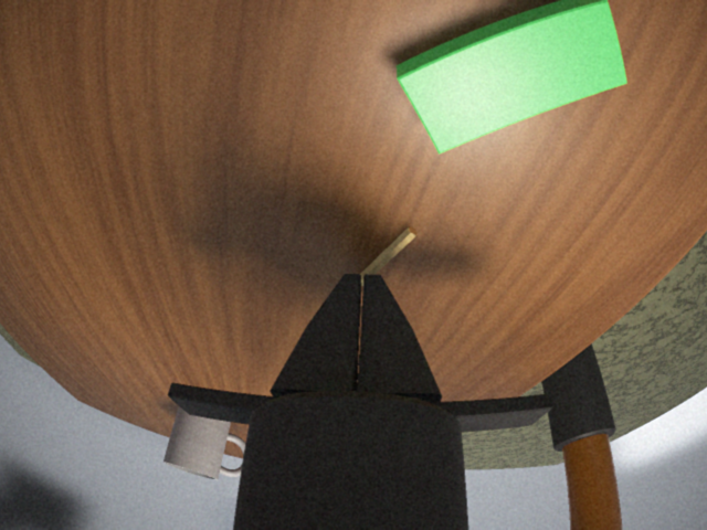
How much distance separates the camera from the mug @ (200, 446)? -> 31.6 cm
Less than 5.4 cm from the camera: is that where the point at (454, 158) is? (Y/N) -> N
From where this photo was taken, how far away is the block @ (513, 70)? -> 7.2 cm
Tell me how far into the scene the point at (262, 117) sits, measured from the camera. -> 10.7 cm
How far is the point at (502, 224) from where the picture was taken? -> 13.0 cm
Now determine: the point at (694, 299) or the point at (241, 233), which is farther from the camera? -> the point at (694, 299)
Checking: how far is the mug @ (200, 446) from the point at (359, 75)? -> 38.3 cm
